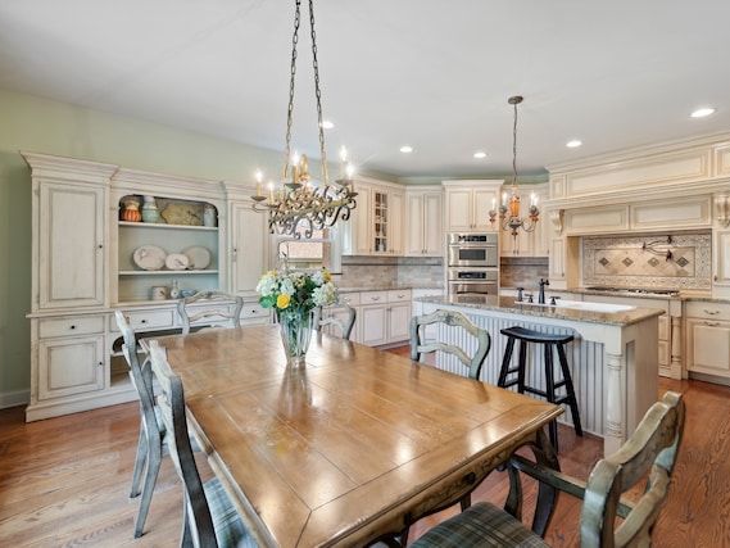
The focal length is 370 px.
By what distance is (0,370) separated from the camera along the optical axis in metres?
3.26

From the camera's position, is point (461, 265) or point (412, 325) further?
point (461, 265)

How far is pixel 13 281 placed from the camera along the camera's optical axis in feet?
10.8

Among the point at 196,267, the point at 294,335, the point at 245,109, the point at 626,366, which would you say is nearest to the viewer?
the point at 294,335

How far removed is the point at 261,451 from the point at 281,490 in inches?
8.1

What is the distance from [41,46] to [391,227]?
4108 mm

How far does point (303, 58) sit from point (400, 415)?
2407mm

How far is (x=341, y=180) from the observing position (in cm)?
183

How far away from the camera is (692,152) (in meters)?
3.84

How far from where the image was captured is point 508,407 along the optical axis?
1315 mm

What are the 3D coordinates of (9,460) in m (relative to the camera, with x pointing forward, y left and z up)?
(2.44, 2.22, -1.17)

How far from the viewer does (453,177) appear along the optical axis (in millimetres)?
5911

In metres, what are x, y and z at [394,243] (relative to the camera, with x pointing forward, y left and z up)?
(5.72, -0.46, 0.47)

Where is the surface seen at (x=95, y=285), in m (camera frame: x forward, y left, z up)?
(3.23, 2.25, -0.10)

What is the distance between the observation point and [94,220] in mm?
3223

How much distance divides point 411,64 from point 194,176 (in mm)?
2620

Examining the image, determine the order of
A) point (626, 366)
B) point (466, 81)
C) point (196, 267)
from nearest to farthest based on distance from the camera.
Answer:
point (626, 366) < point (466, 81) < point (196, 267)

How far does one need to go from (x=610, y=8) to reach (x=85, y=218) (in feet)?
13.0

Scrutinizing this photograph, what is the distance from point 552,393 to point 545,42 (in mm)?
2286

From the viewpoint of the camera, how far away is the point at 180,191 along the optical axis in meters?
3.71

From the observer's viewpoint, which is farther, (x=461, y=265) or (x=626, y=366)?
(x=461, y=265)

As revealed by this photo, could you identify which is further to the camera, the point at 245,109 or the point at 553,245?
the point at 553,245

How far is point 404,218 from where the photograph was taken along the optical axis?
229 inches
